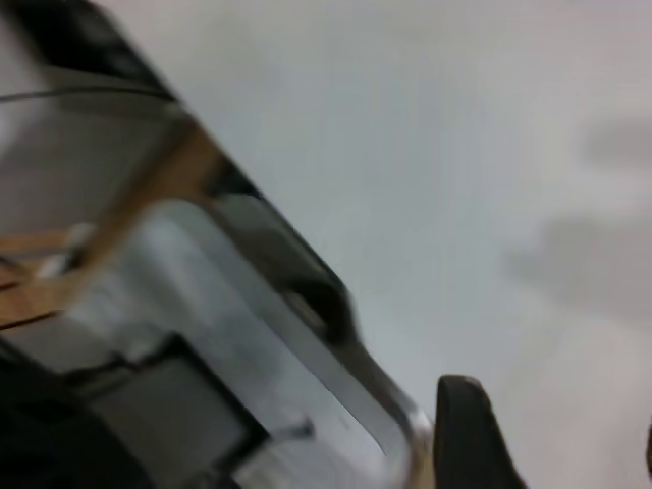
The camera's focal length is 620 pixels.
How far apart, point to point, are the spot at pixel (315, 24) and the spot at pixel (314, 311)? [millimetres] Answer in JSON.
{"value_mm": 205}
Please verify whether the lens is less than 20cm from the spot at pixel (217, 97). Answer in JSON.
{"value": false}
